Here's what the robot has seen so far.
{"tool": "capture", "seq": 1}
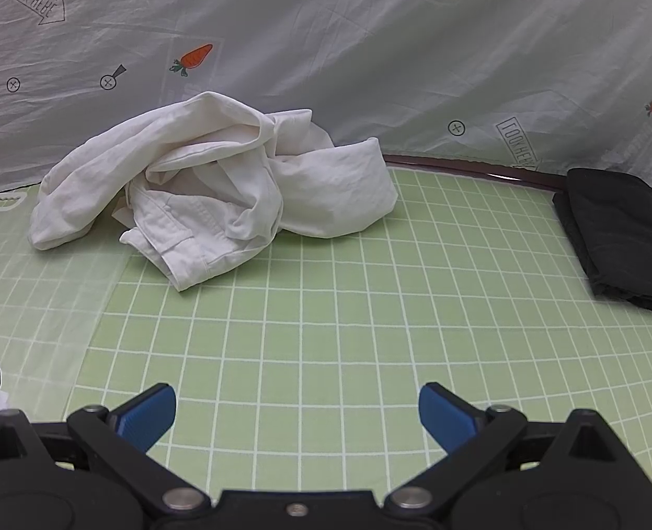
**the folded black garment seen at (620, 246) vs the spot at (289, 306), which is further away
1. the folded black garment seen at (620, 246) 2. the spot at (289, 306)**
1

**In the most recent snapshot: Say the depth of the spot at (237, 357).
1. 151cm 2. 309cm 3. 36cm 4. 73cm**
3

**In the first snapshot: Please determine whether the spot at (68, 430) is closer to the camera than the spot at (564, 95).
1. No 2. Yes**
2

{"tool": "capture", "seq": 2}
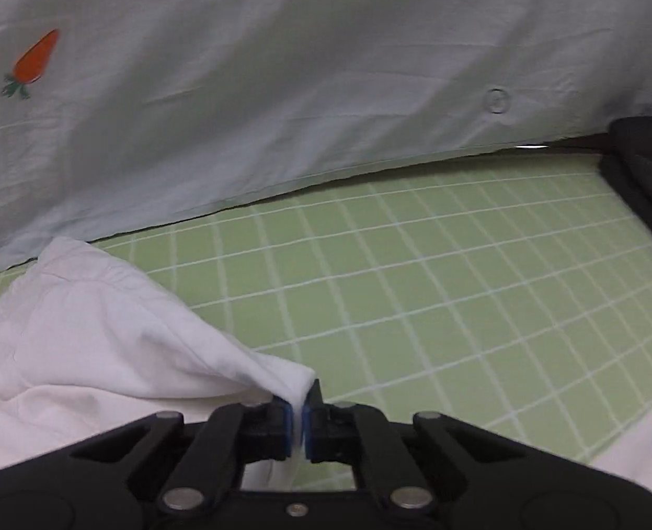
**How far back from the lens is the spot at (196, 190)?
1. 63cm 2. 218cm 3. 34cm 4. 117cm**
3

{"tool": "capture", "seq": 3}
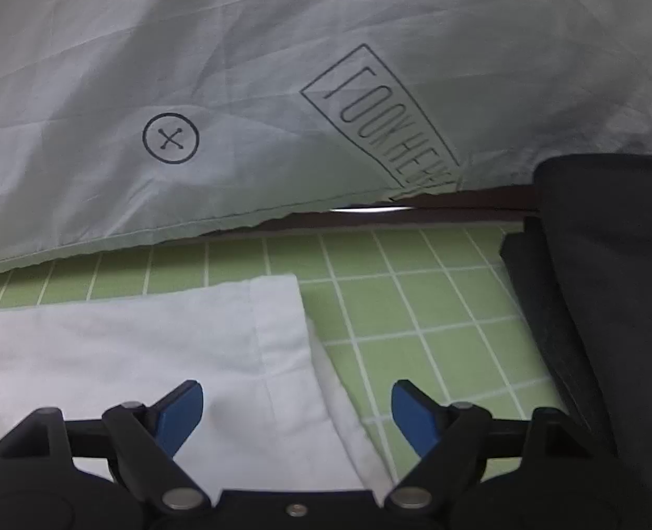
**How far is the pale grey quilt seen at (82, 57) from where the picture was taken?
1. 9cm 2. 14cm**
2

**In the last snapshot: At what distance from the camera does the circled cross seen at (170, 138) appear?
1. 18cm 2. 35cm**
1

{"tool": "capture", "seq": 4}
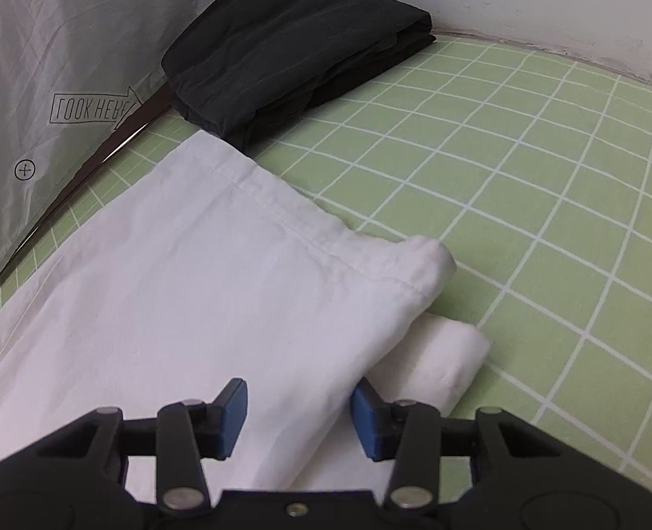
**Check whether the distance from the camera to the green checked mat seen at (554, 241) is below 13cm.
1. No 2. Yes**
1

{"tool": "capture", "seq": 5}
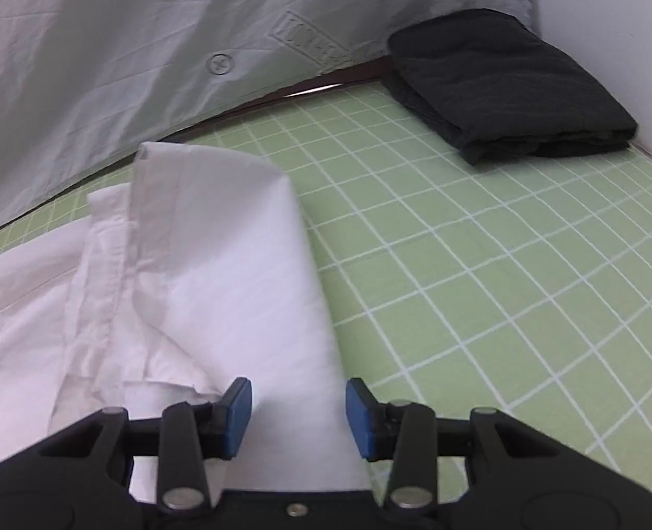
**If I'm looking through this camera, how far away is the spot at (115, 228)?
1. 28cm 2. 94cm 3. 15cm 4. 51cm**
1

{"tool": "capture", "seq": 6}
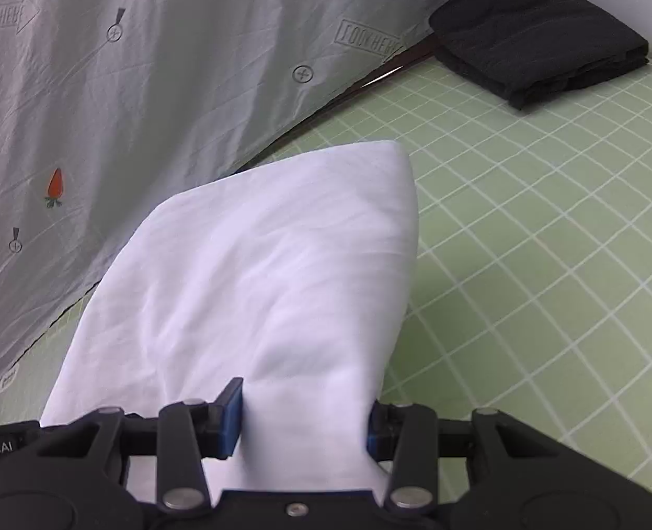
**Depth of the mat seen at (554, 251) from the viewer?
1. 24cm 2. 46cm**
1

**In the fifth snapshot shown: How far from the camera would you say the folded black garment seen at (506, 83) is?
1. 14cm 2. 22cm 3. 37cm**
3

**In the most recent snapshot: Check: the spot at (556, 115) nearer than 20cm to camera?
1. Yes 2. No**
2

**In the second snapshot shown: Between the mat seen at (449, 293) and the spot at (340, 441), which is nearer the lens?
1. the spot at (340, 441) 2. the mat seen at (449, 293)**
1

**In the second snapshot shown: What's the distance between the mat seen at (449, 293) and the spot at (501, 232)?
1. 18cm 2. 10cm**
2

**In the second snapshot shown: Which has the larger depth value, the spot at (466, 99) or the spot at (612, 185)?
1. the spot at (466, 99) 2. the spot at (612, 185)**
2

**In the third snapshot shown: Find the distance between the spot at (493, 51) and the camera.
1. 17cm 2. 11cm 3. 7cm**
1

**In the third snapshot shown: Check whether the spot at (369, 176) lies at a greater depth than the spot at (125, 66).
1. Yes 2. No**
1

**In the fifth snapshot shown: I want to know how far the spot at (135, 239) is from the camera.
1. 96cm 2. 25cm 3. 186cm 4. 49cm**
2

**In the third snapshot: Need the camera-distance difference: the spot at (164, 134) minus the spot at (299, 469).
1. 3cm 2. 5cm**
1

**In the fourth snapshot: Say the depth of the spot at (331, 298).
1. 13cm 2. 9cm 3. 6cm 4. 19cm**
4

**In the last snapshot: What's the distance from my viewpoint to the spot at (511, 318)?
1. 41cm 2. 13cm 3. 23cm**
3

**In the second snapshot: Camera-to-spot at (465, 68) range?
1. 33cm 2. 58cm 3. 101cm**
1

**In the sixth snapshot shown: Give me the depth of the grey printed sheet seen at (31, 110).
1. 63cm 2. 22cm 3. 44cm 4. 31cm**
3

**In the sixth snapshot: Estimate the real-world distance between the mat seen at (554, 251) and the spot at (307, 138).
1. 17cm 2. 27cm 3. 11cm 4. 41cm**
4

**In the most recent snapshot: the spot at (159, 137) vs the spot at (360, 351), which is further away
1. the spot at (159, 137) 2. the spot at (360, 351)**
1

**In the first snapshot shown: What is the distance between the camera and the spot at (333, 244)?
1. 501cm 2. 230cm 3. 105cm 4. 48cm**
4

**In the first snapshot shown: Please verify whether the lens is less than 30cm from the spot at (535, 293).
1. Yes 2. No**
2

